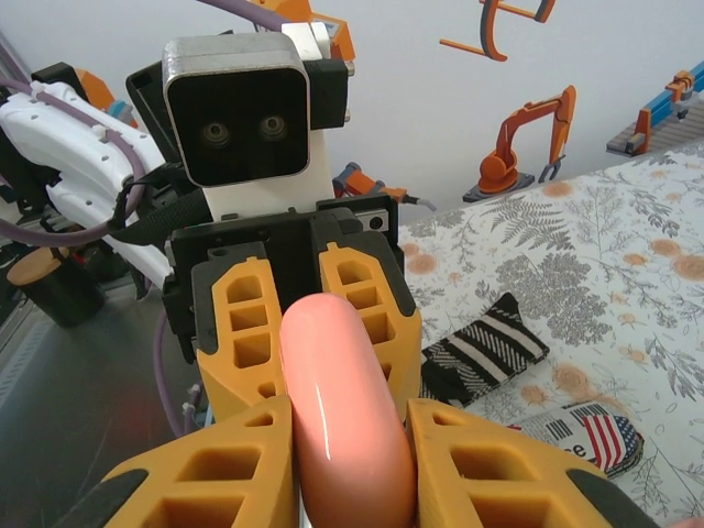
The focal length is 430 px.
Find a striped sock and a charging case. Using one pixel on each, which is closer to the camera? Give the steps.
Striped sock: at (485, 358), depth ≈ 44.0 cm
Charging case: at (341, 397), depth ≈ 8.2 cm
Compare the depths: 8.2 < 44.0
Closer: charging case
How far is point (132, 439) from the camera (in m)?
0.505
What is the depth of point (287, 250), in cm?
17.6
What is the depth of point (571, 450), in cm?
33.3
